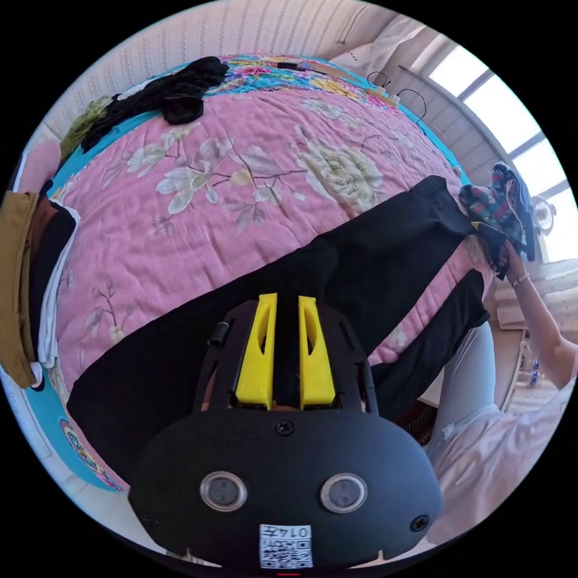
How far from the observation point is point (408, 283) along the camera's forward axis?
0.237 meters

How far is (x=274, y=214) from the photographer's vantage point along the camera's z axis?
0.724ft

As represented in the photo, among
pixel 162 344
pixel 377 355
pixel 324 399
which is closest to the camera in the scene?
pixel 324 399

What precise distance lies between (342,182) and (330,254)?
0.153m

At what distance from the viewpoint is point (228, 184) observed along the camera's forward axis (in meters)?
0.210

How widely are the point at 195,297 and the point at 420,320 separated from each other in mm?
346

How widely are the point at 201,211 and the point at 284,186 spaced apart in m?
0.128

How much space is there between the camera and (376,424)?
0.046 m

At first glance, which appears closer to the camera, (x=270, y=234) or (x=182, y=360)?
(x=182, y=360)

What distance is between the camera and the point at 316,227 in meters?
0.232

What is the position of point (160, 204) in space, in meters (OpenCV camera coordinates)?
(-0.188, -0.130, 0.181)

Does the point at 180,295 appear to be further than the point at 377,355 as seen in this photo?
No

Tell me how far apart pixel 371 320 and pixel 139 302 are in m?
0.301

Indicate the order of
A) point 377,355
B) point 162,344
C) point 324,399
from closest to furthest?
point 324,399 → point 162,344 → point 377,355

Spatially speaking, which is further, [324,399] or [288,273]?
[288,273]

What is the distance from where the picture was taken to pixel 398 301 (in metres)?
0.228

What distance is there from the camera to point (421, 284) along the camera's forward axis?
24.4 centimetres

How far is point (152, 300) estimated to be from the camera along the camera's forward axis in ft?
0.531

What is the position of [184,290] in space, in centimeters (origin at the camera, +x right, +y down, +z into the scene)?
(-12.4, -0.5, 17.6)

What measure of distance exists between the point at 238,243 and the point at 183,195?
0.120 m

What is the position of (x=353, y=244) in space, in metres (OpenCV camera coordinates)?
(0.090, -0.071, 0.225)

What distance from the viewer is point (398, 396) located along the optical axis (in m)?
0.206

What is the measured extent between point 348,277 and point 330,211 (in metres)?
0.110
